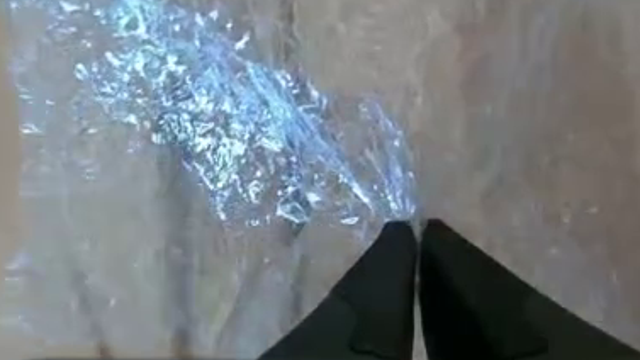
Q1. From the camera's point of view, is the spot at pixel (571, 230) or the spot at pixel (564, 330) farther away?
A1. The spot at pixel (571, 230).

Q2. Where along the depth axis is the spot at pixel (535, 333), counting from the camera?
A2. 0.061 m.

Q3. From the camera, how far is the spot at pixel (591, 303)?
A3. 0.138 m.

